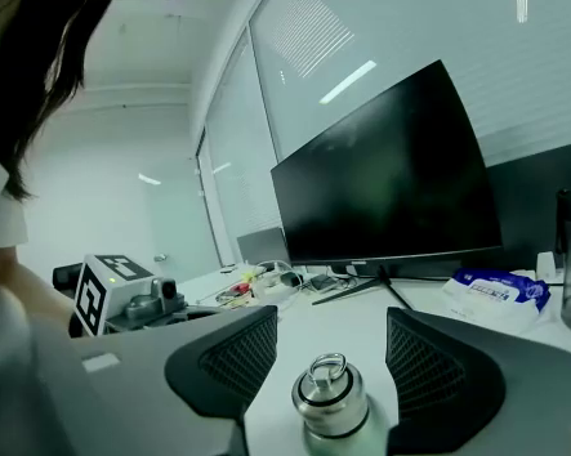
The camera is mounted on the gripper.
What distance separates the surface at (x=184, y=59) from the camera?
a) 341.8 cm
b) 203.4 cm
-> b
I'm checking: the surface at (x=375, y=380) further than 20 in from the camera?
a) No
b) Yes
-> a
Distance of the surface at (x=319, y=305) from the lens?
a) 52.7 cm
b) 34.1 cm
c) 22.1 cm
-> a
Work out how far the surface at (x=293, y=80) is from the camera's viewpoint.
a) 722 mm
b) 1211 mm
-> a
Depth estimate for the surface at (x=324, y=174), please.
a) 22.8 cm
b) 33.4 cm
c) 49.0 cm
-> c
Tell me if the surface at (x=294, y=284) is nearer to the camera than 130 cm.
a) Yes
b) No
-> a
